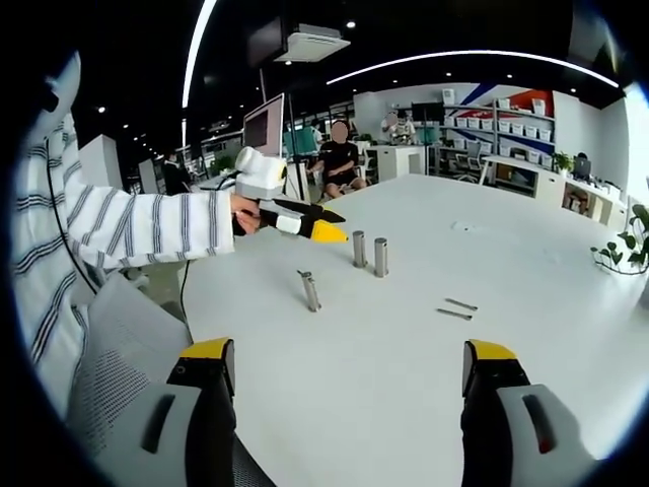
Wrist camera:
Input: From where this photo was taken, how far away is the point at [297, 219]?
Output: 27.2 centimetres
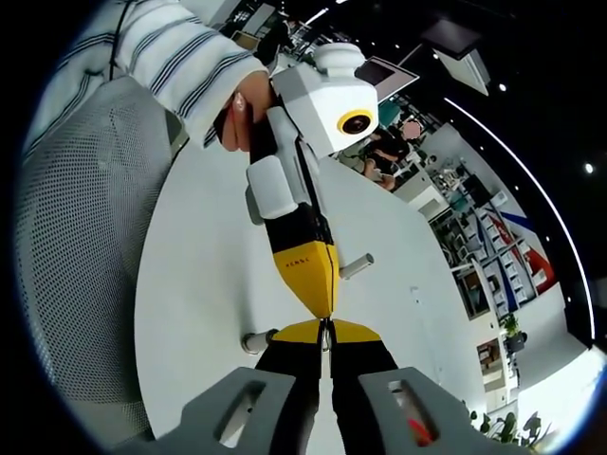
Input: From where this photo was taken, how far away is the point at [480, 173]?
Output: 389.5 centimetres
